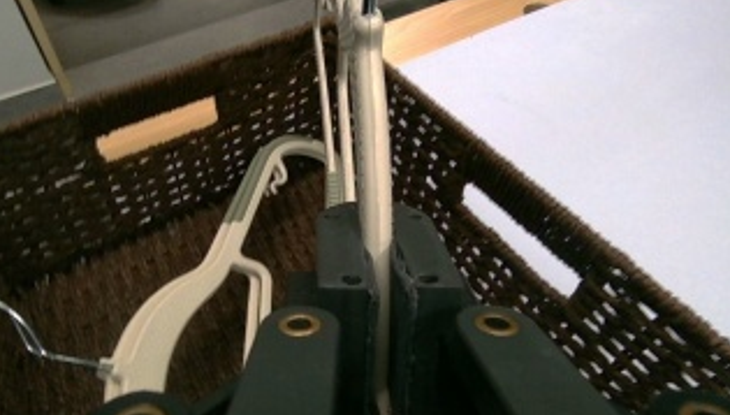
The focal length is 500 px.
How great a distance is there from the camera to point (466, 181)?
0.921ft

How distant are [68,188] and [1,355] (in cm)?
10.2

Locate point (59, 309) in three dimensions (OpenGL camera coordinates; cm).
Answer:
(-19.5, -6.5, -30.1)

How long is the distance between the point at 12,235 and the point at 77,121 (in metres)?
0.09

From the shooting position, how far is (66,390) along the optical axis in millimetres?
272

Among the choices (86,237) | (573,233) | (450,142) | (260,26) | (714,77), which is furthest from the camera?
(260,26)

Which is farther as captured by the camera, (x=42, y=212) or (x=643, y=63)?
(x=643, y=63)

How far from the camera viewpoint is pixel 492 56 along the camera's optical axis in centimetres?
53.8

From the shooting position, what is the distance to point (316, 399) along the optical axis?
0.191ft

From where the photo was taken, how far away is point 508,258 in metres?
0.28

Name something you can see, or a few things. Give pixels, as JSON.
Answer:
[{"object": "cream plastic hanger", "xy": [371, 147]}]

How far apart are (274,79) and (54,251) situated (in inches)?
7.24

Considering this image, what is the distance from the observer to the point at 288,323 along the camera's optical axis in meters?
0.07

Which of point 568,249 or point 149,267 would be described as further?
point 149,267

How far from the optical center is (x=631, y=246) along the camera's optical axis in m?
0.39

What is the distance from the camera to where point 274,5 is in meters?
1.72

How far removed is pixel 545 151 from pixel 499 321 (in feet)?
1.32

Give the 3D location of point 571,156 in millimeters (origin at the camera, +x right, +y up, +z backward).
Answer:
(175, 43, -448)
